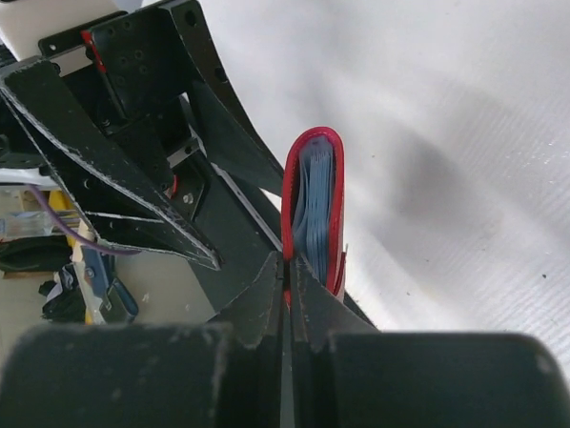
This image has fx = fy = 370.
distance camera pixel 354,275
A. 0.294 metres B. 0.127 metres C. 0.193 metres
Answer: A. 0.294 metres
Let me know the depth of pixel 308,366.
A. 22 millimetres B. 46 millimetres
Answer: B. 46 millimetres
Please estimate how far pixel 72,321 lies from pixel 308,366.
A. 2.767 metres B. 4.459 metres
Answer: A. 2.767 metres
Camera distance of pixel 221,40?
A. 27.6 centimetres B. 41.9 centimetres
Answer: B. 41.9 centimetres
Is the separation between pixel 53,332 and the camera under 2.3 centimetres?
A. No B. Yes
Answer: A. No
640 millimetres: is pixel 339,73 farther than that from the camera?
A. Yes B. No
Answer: B. No
